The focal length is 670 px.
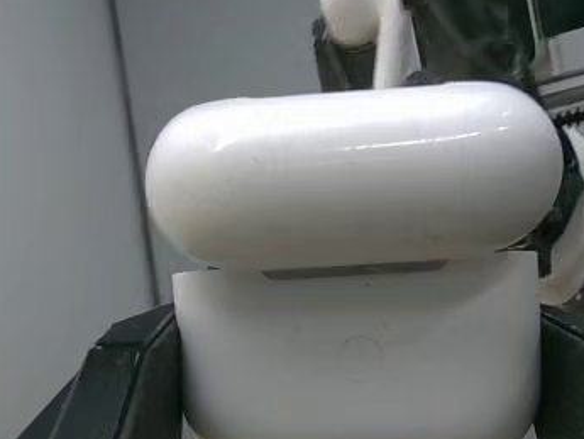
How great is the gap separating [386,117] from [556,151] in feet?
0.070

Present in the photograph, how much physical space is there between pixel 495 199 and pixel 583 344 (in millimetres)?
20

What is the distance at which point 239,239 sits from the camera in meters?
0.081

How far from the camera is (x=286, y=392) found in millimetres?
89

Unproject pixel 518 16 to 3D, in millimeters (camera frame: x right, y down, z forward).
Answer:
(63, -57, 193)

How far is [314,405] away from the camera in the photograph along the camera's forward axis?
88 millimetres

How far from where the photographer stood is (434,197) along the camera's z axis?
7.8 cm

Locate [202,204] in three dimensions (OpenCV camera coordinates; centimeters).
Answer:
(-1.0, -0.2, 7.8)

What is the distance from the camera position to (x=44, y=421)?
66 millimetres

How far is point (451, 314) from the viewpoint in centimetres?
8.7

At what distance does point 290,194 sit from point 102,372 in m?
0.030

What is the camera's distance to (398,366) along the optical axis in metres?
0.088

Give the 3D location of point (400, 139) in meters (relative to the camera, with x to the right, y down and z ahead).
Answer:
(0.012, -0.009, 0.078)

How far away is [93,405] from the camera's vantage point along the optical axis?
69 mm

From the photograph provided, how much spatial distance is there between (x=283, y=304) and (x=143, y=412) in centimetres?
2.5

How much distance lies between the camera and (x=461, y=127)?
0.079 meters
